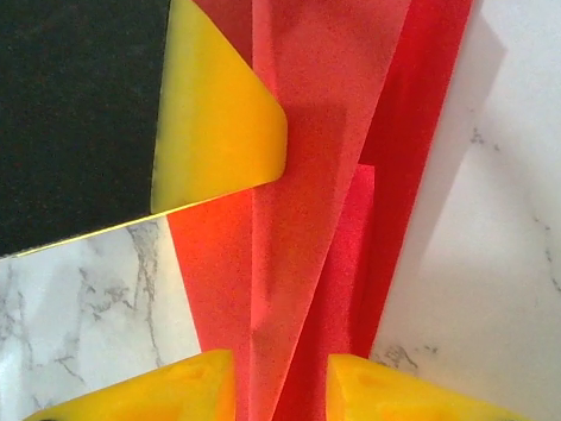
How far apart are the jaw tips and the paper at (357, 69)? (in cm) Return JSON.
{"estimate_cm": 6.5}
